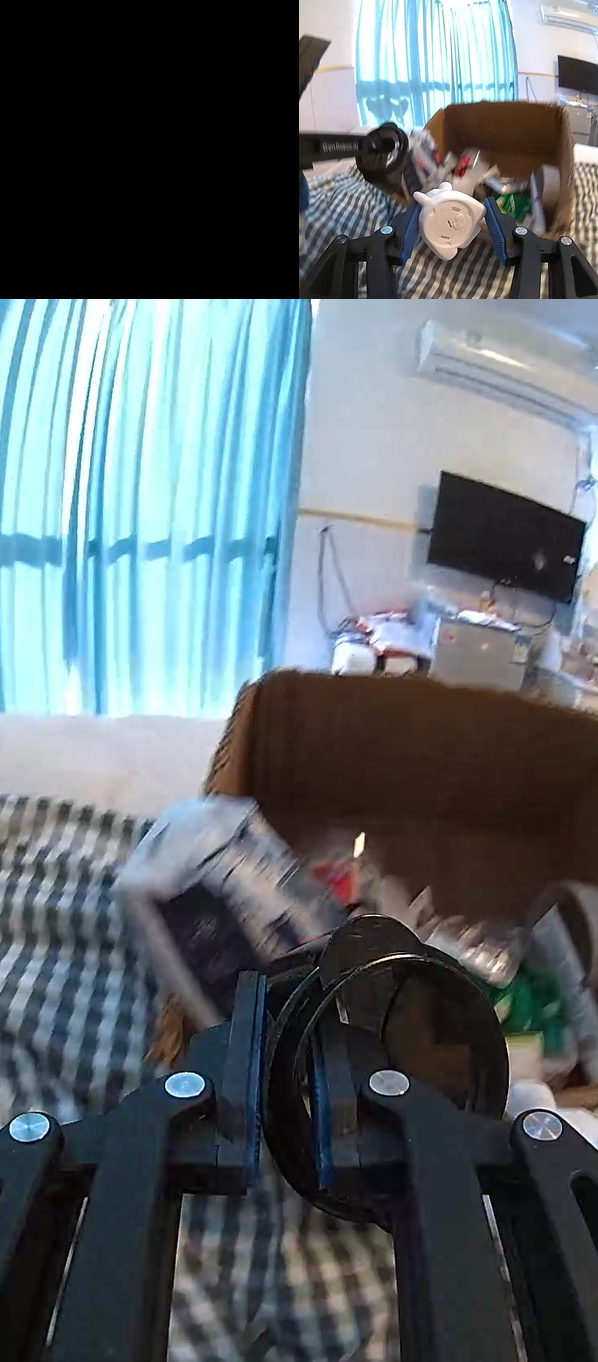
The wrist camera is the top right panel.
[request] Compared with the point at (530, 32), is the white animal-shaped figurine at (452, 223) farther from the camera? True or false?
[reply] False
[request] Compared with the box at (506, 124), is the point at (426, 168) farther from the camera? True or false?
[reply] False
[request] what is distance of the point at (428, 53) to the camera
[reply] 161.2 cm
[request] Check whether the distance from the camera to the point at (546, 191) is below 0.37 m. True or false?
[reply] True
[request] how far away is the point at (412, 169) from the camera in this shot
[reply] 24.8 cm
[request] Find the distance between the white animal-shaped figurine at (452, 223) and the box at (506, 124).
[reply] 27.1 cm
